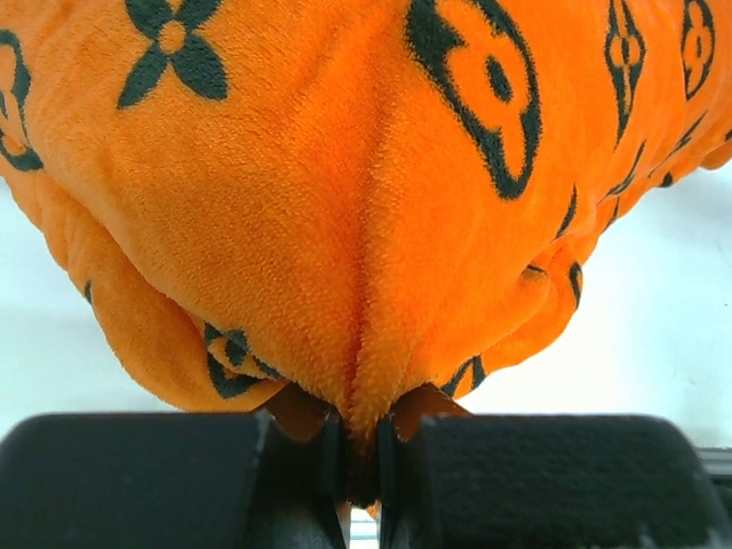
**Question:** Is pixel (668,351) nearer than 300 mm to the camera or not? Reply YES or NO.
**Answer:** NO

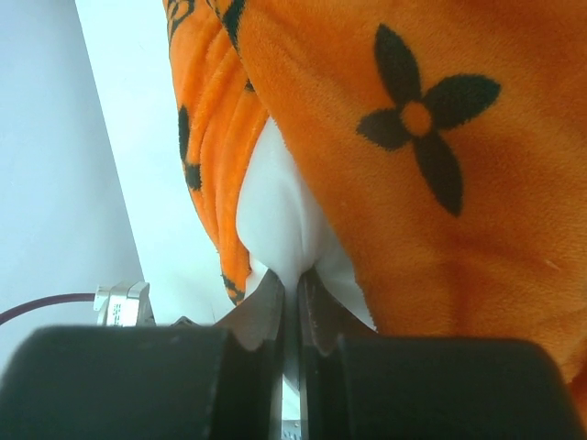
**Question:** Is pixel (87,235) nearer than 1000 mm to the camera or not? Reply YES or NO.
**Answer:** YES

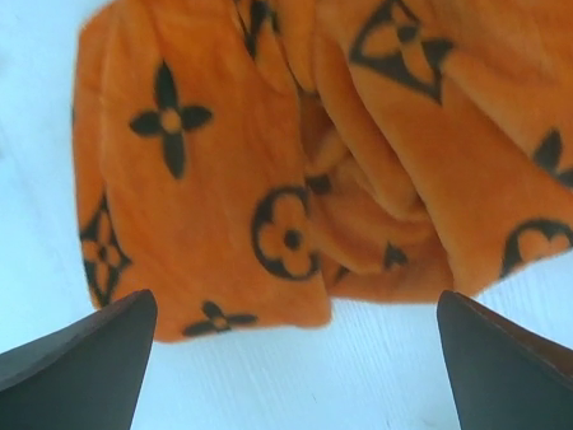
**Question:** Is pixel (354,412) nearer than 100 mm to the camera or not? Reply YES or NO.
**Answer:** NO

